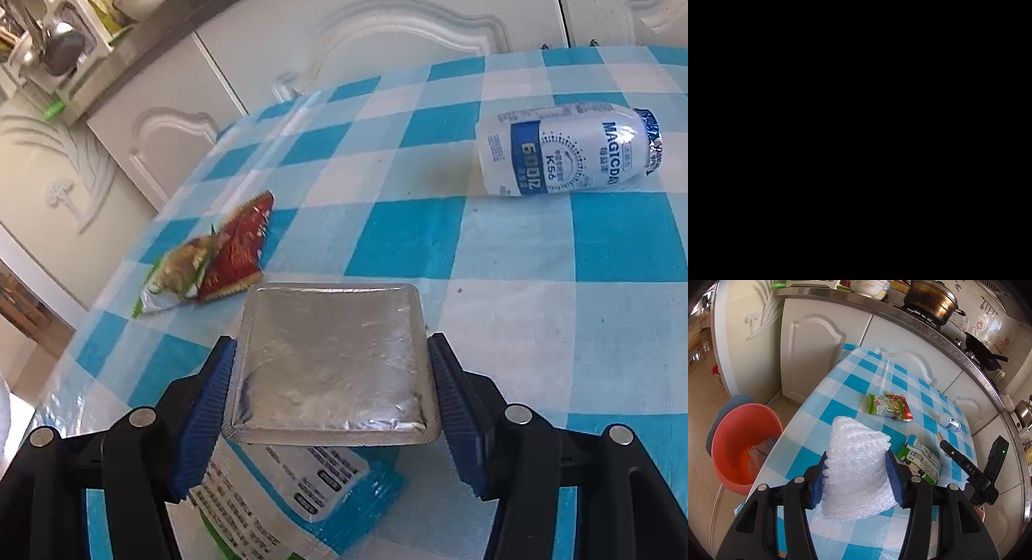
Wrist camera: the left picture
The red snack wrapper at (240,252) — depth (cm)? Depth: 21.3 centimeters.
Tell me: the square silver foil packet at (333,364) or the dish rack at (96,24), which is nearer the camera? The square silver foil packet, by the look of it.
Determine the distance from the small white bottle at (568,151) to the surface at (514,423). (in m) About 0.123 meters.
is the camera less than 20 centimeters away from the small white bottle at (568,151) Yep
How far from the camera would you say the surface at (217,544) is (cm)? Its depth is about 12.2 centimeters.
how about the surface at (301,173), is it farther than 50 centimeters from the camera Nope
